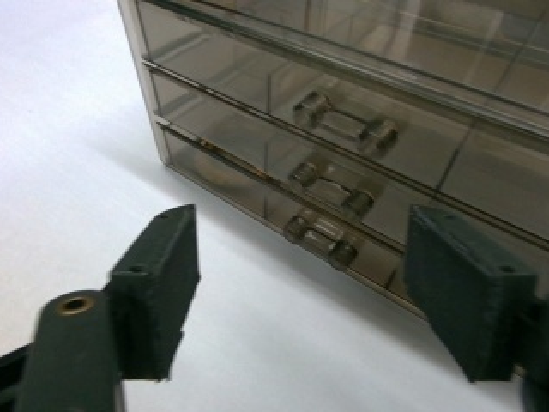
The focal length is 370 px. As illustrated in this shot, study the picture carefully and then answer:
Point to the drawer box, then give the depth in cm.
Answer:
(455, 162), 11.7 cm

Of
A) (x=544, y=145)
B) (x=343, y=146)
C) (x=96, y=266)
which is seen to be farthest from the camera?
(x=96, y=266)

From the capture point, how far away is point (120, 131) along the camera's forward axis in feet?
0.850

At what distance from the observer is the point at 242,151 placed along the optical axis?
0.585ft

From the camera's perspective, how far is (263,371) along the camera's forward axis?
0.156m

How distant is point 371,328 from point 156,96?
15.6 centimetres

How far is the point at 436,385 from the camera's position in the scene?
0.153 meters

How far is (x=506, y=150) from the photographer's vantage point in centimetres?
10.6

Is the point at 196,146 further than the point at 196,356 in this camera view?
Yes

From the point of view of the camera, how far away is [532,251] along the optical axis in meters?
0.120

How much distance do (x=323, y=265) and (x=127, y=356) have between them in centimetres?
13.2

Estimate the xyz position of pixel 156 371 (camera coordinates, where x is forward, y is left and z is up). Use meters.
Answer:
(0.070, 0.022, -0.031)

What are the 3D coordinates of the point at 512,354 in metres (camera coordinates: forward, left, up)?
(0.071, -0.045, -0.028)

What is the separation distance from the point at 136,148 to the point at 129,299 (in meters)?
0.200

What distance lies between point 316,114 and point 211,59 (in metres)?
0.057

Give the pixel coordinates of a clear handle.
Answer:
[319, 236]

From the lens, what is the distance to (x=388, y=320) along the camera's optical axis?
17.1 cm

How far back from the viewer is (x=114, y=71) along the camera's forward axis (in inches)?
12.30

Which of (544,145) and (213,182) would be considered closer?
(544,145)
